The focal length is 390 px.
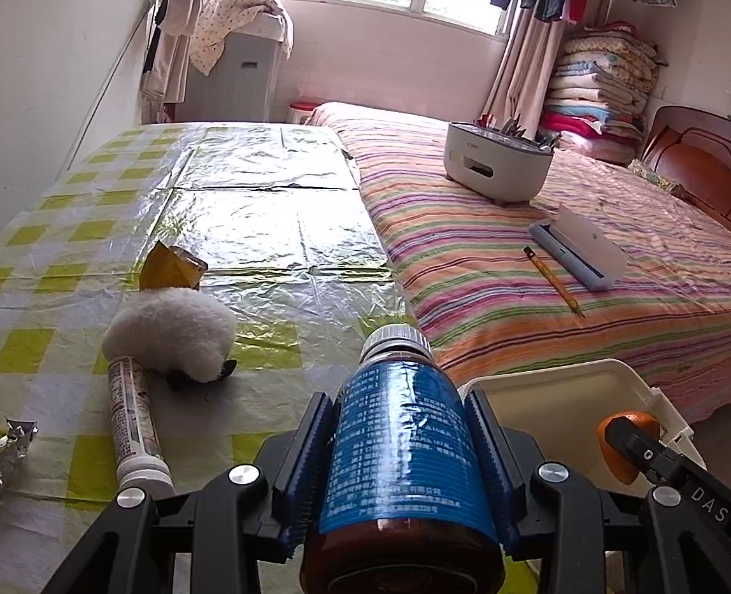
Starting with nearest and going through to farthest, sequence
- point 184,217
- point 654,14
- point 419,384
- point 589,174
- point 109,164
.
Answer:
1. point 419,384
2. point 184,217
3. point 109,164
4. point 589,174
5. point 654,14

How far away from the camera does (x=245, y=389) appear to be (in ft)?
0.85

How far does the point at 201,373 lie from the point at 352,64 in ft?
8.72

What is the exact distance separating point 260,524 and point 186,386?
200mm

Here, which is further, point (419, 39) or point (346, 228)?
point (419, 39)

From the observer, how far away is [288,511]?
7.1 cm

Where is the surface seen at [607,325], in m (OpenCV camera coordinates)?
(0.292, 0.034, 0.409)

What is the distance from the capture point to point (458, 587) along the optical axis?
0.07 meters

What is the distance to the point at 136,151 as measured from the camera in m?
0.67

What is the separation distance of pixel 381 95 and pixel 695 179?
2.14m

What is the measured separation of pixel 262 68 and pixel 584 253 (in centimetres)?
191.3

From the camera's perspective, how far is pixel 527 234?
556mm

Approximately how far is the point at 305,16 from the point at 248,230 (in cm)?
239.9

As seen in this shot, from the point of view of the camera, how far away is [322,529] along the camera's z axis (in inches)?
2.72

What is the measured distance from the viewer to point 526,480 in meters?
0.07

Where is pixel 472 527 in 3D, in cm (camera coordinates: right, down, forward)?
(2.0, 4.5, 6.5)

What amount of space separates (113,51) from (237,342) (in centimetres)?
129.3

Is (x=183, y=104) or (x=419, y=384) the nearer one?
(x=419, y=384)

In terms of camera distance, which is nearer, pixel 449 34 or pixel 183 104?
pixel 183 104

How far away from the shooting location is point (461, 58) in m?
2.41

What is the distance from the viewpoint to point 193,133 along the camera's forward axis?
2.686ft

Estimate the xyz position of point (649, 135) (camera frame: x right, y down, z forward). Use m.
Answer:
(1.833, -1.080, 1.900)

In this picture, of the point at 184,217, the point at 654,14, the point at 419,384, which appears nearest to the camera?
the point at 419,384
